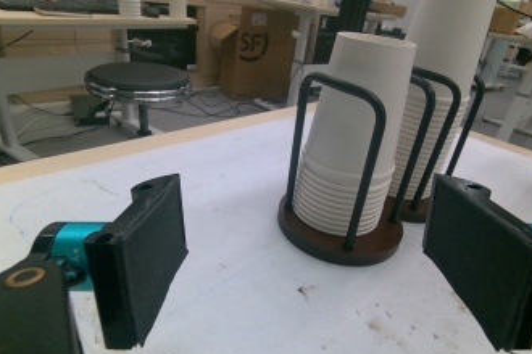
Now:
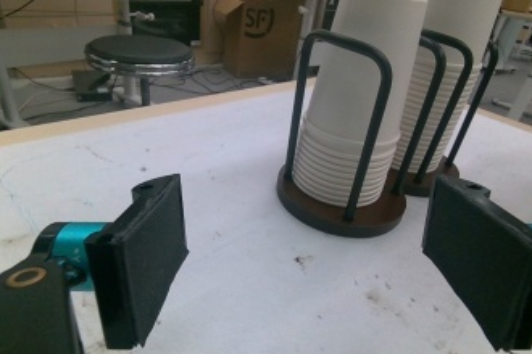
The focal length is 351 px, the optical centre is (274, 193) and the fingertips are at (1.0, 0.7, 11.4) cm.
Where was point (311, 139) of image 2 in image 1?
[310, 172]
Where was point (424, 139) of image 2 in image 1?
[419, 167]
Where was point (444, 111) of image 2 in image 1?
[436, 142]
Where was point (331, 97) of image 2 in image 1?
[328, 134]
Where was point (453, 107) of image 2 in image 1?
[445, 137]
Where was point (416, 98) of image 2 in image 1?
[410, 130]
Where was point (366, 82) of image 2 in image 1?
[362, 120]
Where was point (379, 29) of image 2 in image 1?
[372, 74]
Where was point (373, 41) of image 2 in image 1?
[366, 84]
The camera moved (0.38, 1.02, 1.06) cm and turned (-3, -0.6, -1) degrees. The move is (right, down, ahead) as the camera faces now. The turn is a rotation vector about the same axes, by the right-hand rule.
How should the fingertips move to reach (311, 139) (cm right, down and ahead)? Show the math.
Same point in image 1: (310, 172)
Lens distortion: small
Without the rotation = (310, 172) rotated by (3, 0.6, 1) degrees = (314, 154)
Shift in y = 154 - 139 = 15 px
Pixels from centre = 154 - 193 = -39 px
Depth = (focal length · move down - pixels from centre · move ahead) / shift = (351 · 1.02 - (-39) · 1.06) / 15 = (358.02 - (-41.34)) / 15 = 399.36 / 15 = 26.6 cm
Right of the camera = (x - centre x) · depth / focal length = (311 - 274) · 26.6 / 351 = 2.8 cm
Down from the camera = (y - centre y) · depth / focal length = (139 - 193) · 26.6 / 351 = -4.1 cm
Offset = (right, down, depth) - fingertips = (2.8, -4.1, 26.6) - (1.0, 0.7, 11.4) = (1.8, -4.8, 15.2) cm
If I closed now, would that point be between the fingertips? no
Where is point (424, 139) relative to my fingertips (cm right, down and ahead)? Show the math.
Same point in image 1: (419, 167)
Lens distortion: small, but there's too little parallax to triangulate reliably
Depth ≈ 30.7 cm
Right of the camera = (x - centre x) · depth / focal length = (424 - 274) · 30.7 / 351 = 13.1 cm
Down from the camera = (y - centre y) · depth / focal length = (139 - 193) · 30.7 / 351 = -4.7 cm
Offset = (right, down, depth) - fingertips = (13.1, -4.7, 30.7) - (1.0, 0.7, 11.4) = (12.1, -5.4, 19.3) cm
If I closed now, would that point be between the fingertips? no
